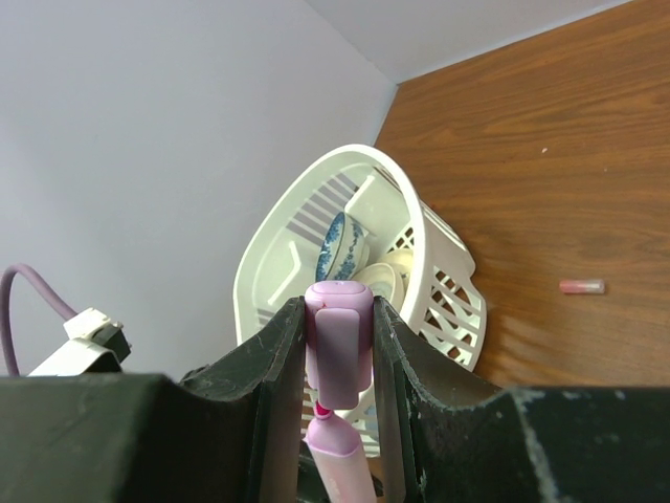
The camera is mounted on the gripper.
Checking pixel (581,91) against pixel (182,69), the farther from the camera turns out to be pixel (182,69).
Checking pixel (545,172) against pixel (58,92), the farther from the camera turns out to be pixel (58,92).
Checking pixel (314,79) against pixel (143,234), the farther from the camera turns out to be pixel (314,79).
A string stretched from pixel (182,69) to pixel (143,234) would measure 27.3 cm.
